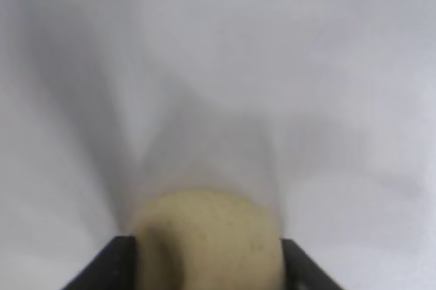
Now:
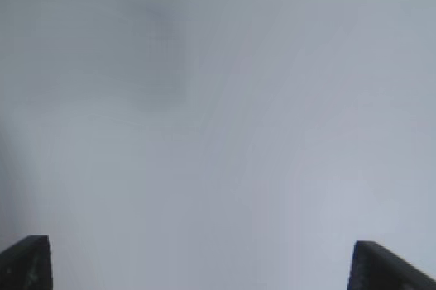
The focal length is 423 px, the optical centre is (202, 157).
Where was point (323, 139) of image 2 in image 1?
out of view
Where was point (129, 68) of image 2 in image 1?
out of view
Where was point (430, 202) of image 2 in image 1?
out of view
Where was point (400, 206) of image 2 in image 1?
out of view
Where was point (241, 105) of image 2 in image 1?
out of view
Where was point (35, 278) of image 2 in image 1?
on the gripper
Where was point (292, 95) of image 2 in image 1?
out of view
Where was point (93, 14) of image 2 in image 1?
out of view
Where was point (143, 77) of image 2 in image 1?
out of view
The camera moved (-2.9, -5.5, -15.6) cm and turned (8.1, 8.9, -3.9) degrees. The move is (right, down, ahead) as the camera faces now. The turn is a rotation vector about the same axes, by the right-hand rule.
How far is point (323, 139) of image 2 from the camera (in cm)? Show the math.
Same point in image 1: out of view, so can't triangulate
Estimated depth ≈ 27.3 cm
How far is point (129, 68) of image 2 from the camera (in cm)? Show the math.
Same point in image 1: out of view, so can't triangulate
Estimated depth ≈ 27.0 cm
